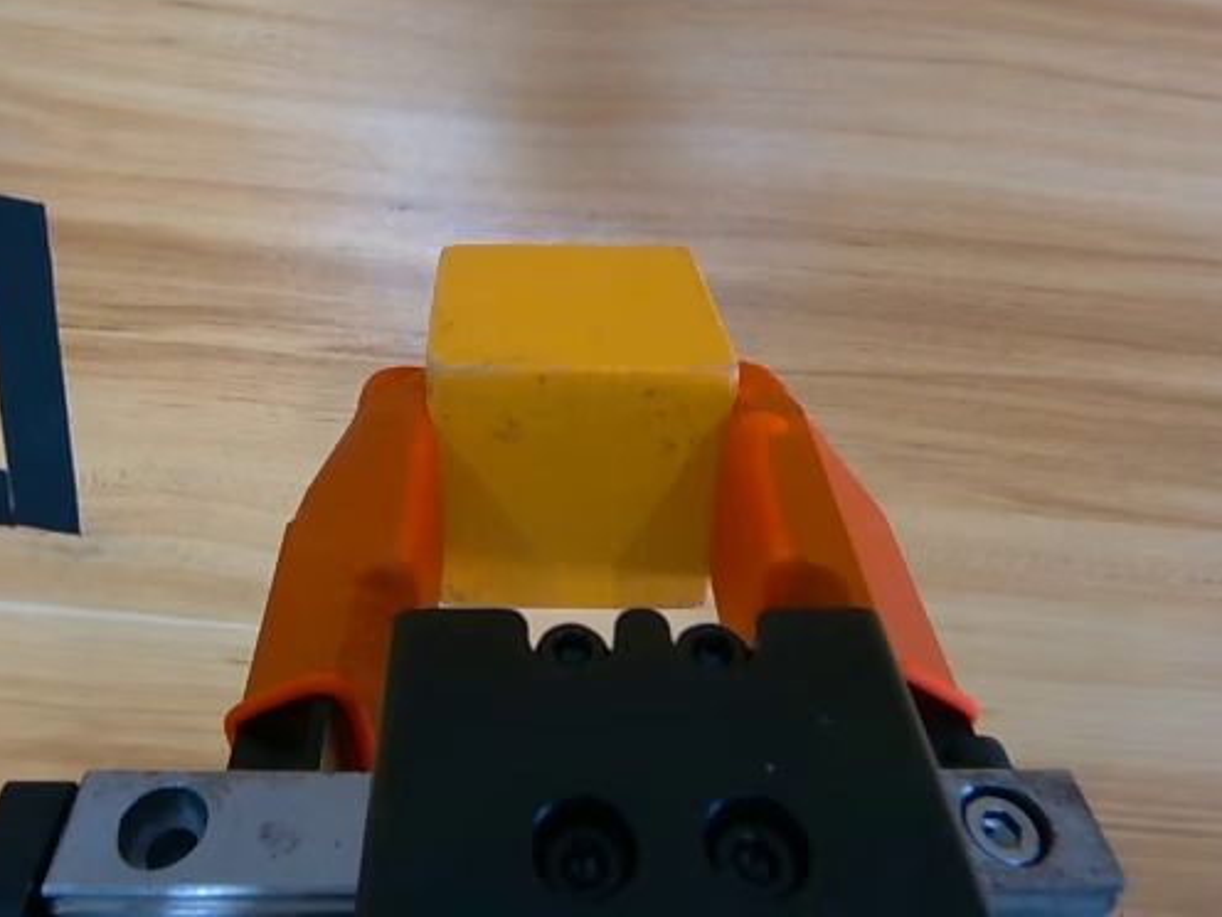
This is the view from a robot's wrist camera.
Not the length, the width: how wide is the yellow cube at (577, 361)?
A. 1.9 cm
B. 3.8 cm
B

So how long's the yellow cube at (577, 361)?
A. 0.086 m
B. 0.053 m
B

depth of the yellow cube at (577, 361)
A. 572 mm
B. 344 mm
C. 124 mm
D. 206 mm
C

